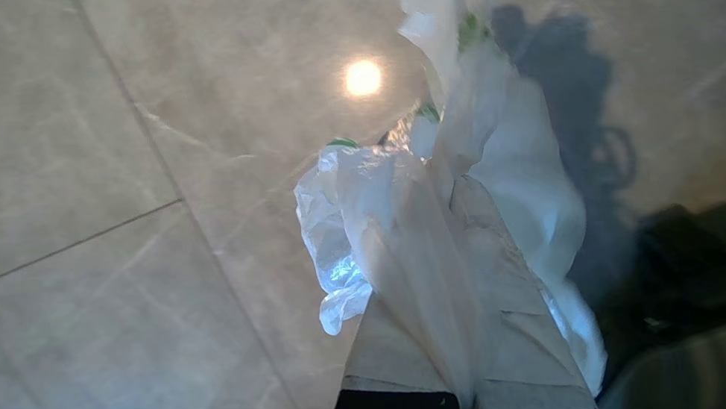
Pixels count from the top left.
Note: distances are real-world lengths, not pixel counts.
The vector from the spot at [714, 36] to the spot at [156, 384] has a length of 91.4 centimeters.
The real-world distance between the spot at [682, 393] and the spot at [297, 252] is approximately 48.4 centimeters.
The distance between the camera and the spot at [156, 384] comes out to 77.4 centimeters.
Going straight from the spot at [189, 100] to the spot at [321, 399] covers 48.3 centimeters.
